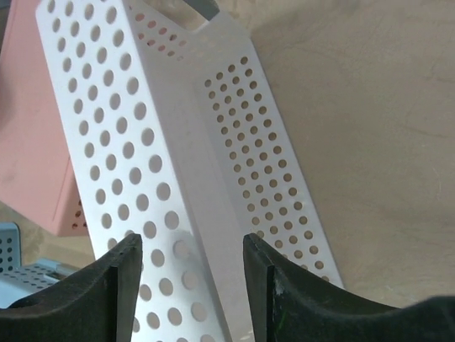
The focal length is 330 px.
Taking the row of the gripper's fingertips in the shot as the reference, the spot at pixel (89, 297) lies below it.
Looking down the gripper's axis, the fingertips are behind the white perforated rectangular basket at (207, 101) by 23.6 cm.
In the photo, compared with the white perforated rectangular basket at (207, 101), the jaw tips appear lower.
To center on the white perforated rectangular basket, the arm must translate right.
